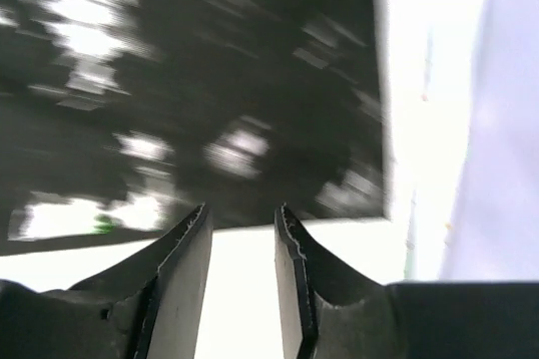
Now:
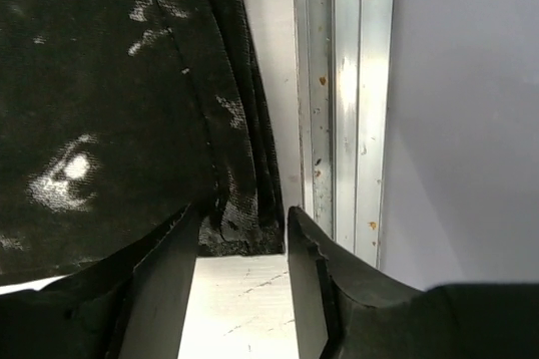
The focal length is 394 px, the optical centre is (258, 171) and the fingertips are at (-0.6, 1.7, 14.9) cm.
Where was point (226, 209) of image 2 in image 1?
[347, 174]
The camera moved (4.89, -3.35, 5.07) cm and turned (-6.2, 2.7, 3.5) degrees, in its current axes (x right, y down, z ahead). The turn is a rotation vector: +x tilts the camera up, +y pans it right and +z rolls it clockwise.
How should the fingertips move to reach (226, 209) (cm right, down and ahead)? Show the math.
In image 1: (347, 174)
Lens distortion: small
Corrected for the turn = (347, 174) rotated by (6.2, -2.7, -3.5) degrees = (327, 127)
Parallax in x = 327 - 226 = 101 px
Pixels from centre = 327 - 258 = 69 px
Depth = (focal length * move right - pixels from centre * move ahead) / parallax = (394 * 4.89 - 69 * 5.07) / 101 = (1926.66 - 349.83) / 101 = 1576.83 / 101 = 15.6 cm
Right of the camera = (x - centre x) * depth / focal length = (226 - 258) * 15.6 / 394 = -1.3 cm
Down from the camera = (y - centre y) * depth / focal length = (209 - 171) * 15.6 / 394 = 1.5 cm
From the fingertips = (right, down, depth) - fingertips = (-1.3, 1.5, 15.6) - (-0.6, 1.7, 14.9) = (-0.7, -0.2, 0.7) cm
Would the fingertips close on that exact spot? maybe
